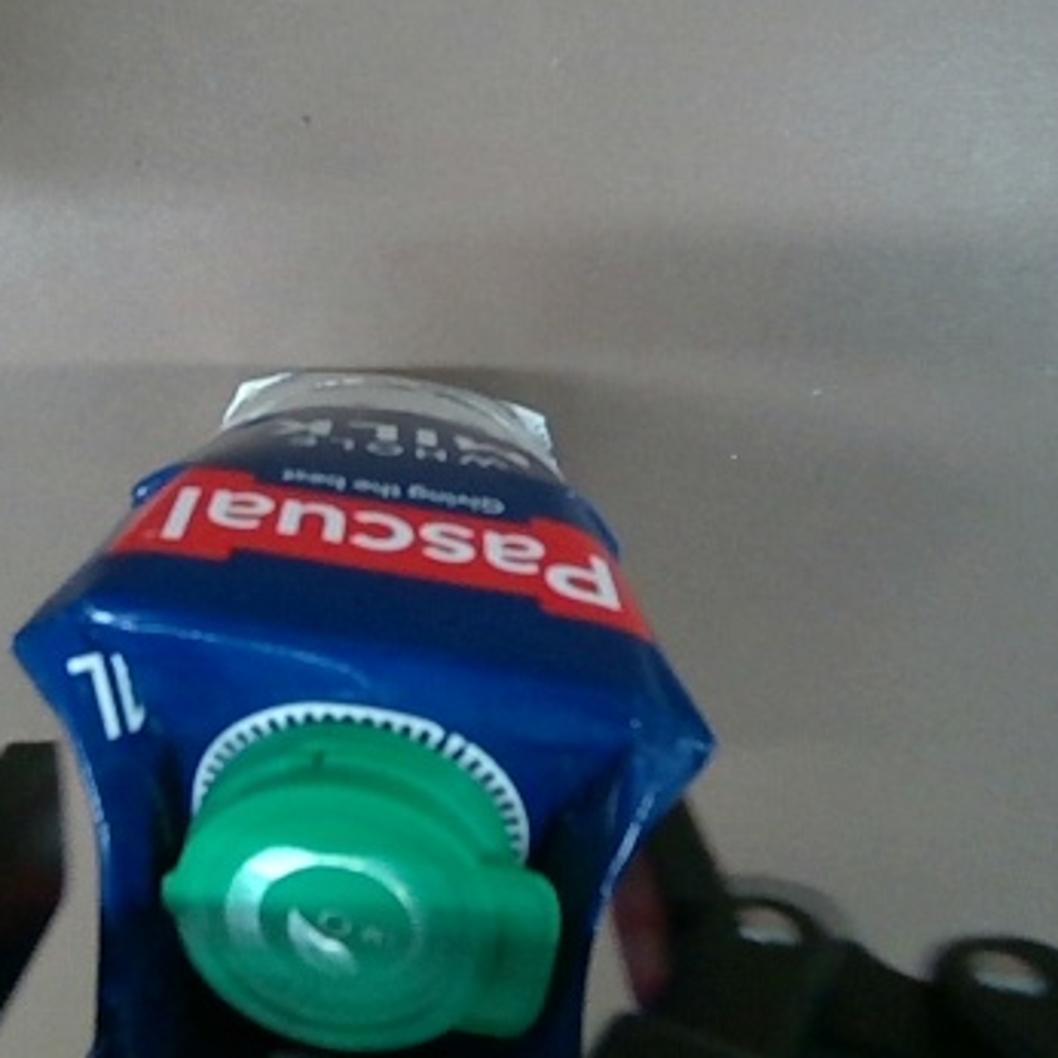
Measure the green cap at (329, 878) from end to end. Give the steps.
Real size ~ 3.4 cm
Edges: (196, 814), (546, 982)
Size in pixels = sqrt((546 - 196)**2 + (982 - 814)**2) = 388 px
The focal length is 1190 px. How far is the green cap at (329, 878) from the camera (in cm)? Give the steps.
Distance = focal length * real size / size in pixels = 1190 * 3.4 / 388 = 10.4 cm
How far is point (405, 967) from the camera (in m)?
0.099
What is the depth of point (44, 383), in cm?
28.4
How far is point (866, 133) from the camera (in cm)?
27.9
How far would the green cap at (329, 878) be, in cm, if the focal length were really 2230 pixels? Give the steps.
Distance = focal length * real size / size in pixels = 2230 * 3.4 / 388 = 19.5 cm
